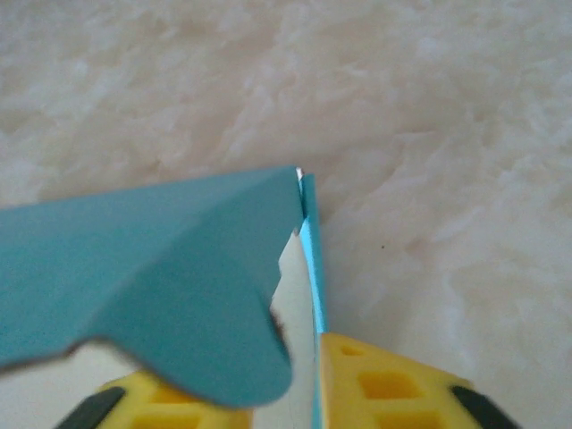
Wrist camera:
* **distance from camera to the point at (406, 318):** 16 centimeters
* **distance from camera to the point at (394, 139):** 20 centimeters
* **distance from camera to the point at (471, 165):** 18 centimeters
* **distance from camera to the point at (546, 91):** 19 centimeters
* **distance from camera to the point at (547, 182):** 17 centimeters
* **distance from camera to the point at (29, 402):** 18 centimeters
